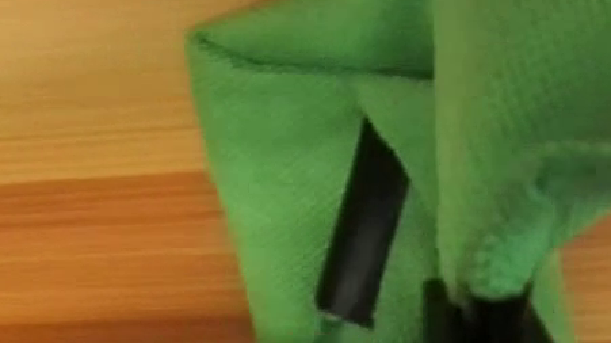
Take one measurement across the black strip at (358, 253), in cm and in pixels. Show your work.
Real span ≈ 4.6 cm
Endpoints: (340, 322), (387, 144)
Span in the image = √((387 − 340)² + (322 − 144)²) = 184 px
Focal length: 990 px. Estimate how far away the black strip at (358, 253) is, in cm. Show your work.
Distance = focal length × real span ÷ span in the image = 990 × 4.6 ÷ 184 = 24.8 cm
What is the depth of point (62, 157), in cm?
26.5
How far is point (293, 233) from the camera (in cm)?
25.0
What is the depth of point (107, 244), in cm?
27.5
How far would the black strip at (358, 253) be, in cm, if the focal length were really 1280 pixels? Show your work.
Distance = focal length × real span ÷ span in the image = 1280 × 4.6 ÷ 184 = 32.0 cm
